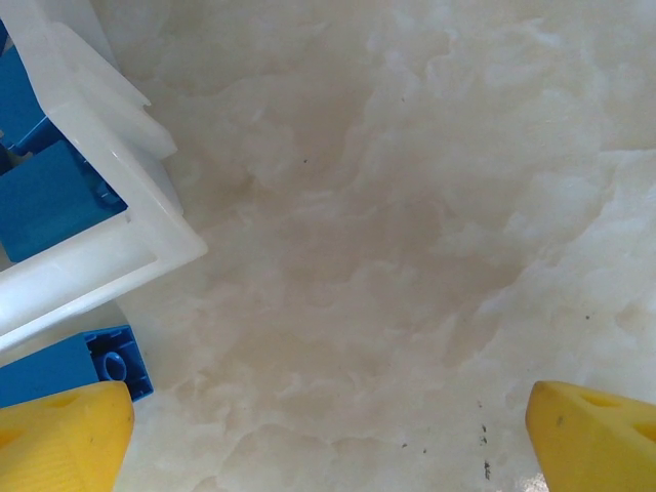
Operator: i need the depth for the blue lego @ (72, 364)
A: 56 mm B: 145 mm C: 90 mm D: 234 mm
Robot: B
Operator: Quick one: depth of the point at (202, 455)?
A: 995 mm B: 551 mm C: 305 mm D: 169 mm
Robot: D
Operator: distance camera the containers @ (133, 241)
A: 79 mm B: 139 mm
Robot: B
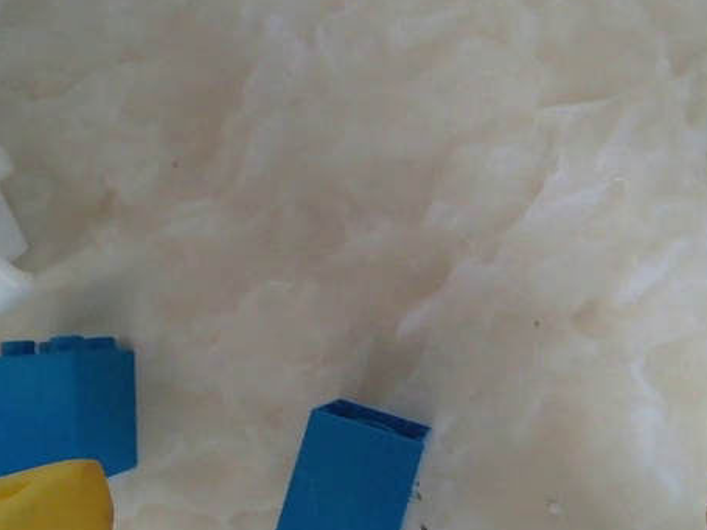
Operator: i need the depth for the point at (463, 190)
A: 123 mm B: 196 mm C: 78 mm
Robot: B
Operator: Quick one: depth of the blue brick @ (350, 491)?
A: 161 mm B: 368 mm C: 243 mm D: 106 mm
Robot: A
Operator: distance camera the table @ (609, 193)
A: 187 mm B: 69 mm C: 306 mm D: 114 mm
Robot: A
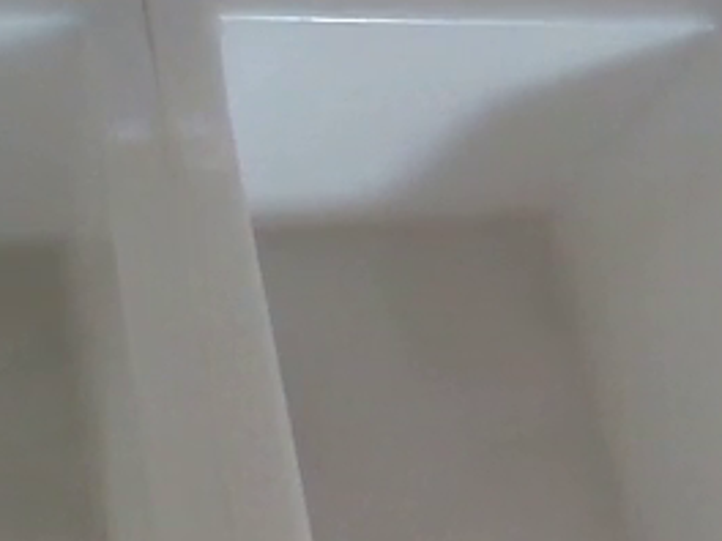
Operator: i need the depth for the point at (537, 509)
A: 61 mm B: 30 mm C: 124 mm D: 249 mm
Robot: D
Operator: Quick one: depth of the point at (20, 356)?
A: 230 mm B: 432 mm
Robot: A
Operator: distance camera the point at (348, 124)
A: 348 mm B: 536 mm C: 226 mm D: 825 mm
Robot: C
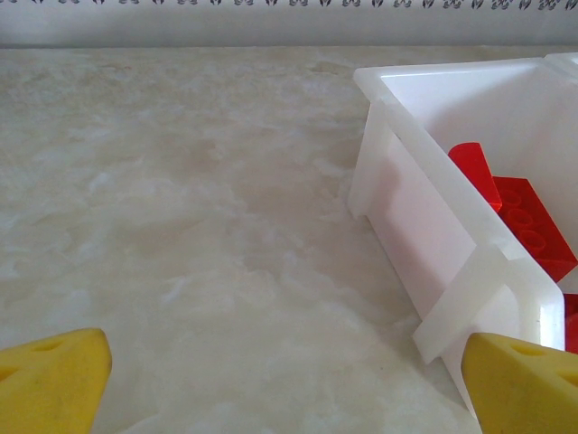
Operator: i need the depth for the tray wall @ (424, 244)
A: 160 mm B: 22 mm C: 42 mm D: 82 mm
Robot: A
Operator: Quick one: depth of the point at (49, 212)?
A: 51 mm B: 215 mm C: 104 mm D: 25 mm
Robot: B
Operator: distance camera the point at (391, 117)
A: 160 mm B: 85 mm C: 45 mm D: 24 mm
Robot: A
